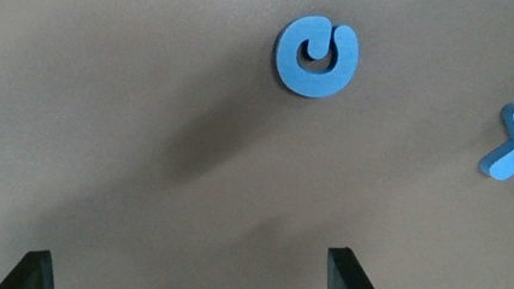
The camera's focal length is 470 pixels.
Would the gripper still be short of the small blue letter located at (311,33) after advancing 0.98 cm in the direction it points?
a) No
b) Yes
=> b
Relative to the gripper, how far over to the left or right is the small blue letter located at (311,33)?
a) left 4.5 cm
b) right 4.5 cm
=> b
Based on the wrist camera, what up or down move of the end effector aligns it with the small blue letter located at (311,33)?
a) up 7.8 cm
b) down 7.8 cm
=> a
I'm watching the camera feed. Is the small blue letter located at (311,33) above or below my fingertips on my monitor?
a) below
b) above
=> b
